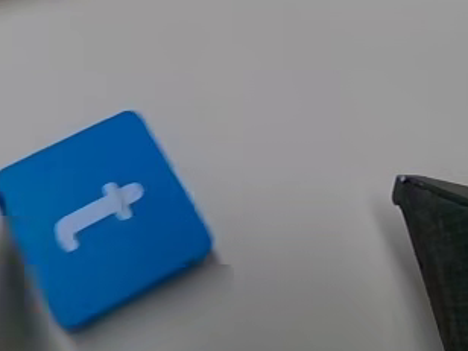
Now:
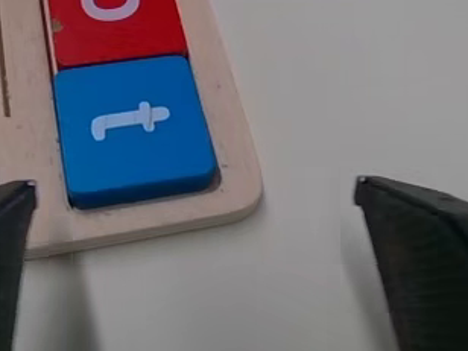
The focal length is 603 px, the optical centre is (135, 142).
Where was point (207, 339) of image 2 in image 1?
[96, 57]
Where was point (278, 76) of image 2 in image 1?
out of view
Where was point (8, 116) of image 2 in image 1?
out of view
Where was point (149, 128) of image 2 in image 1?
moved
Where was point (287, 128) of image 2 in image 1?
out of view
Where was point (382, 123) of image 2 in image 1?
out of view
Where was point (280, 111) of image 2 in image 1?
out of view
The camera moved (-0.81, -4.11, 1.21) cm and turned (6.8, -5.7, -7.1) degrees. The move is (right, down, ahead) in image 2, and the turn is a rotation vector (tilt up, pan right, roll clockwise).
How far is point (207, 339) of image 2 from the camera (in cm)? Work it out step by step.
Same point in image 1: (96, 57)
Lens distortion: small
Without the rotation = (96, 57) rotated by (-6.8, 5.7, 7.1) degrees = (162, 129)
Parallax in y = 129 - 339 = -210 px
Pixels from centre = 129 - 142 = -13 px
Depth = (focal length * move down - pixels from centre * move ahead) / parallax = (603 * (-4.11) - (-13) * 1.21) / (-210) = (-2478.33 - (-15.73)) / (-210) = -2462.6 / (-210) = 11.7 cm
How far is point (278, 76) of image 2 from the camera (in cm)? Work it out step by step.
Same point in image 1: out of view, so can't triangulate
Depth ~ 14.7 cm
